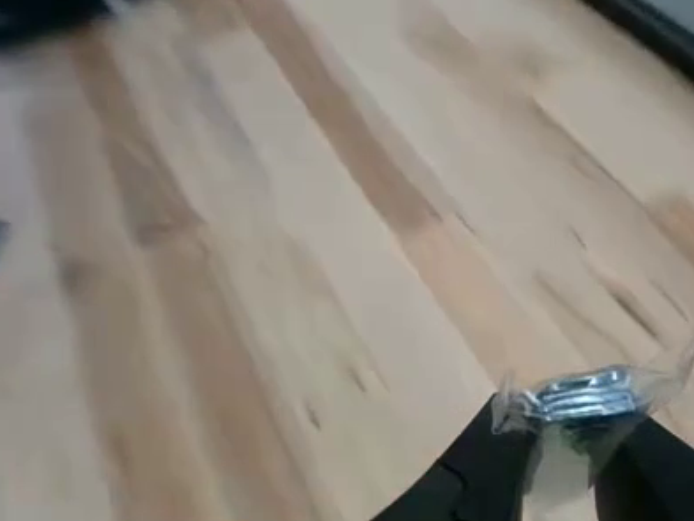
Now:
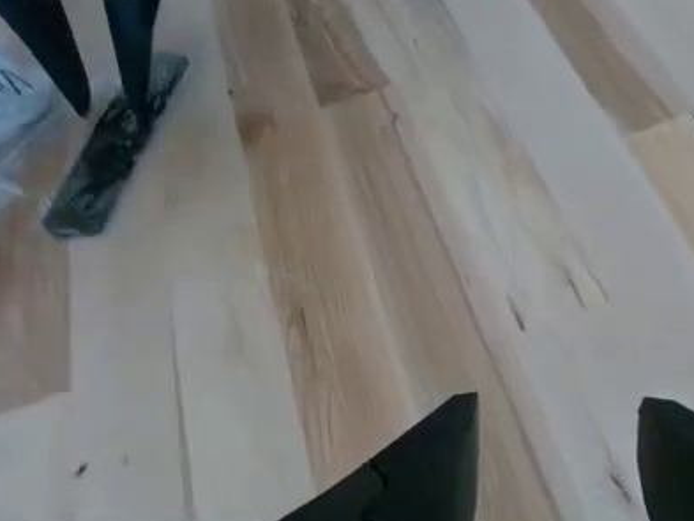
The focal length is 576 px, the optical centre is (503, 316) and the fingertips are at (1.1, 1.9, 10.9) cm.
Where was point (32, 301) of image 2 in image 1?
out of view
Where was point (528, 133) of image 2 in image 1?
[322, 251]
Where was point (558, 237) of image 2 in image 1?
[348, 342]
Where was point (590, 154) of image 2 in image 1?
[373, 262]
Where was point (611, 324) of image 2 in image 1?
[391, 410]
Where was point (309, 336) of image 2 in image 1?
[129, 467]
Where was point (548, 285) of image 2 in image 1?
[338, 385]
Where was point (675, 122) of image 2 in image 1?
[443, 224]
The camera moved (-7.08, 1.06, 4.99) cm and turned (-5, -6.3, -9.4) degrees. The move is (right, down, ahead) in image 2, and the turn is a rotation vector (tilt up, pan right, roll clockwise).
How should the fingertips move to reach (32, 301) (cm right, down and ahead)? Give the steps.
Same point in image 1: out of view, so can't triangulate
Depth: about 25.6 cm
Right of the camera: about -21.2 cm
Down from the camera: about -0.7 cm
From the fingertips = (right, down, depth) - fingertips = (-21.2, -0.7, 25.6) - (1.1, 1.9, 10.9) = (-22.3, -2.6, 14.7) cm
Would the fingertips close on that exact spot? no
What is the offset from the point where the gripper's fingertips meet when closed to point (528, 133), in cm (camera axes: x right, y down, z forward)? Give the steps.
Same point in image 1: (322, 251)
Lens distortion: small
Without the rotation = (322, 251) rotated by (5, 6.3, 9.4) degrees = (404, 179)
Shift in x = 404 - 528 = -124 px
Pixels from centre = 404 - 503 = -99 px
Depth = (focal length * move right - pixels from centre * move ahead) / shift = (576 * (-7.08) - (-99) * 4.99) / (-124) = (-4078.08 - (-494.01)) / (-124) = -3584.07 / (-124) = 28.9 cm
Right of the camera = (x - centre x) * depth / focal length = (528 - 503) * 28.9 / 576 = 1.3 cm
Down from the camera = (y - centre y) * depth / focal length = (133 - 316) * 28.9 / 576 = -9.2 cm
From the fingertips = (right, down, depth) - fingertips = (1.3, -9.2, 28.9) - (1.1, 1.9, 10.9) = (0.2, -11.1, 18.0) cm
Would the fingertips close on that exact spot? no
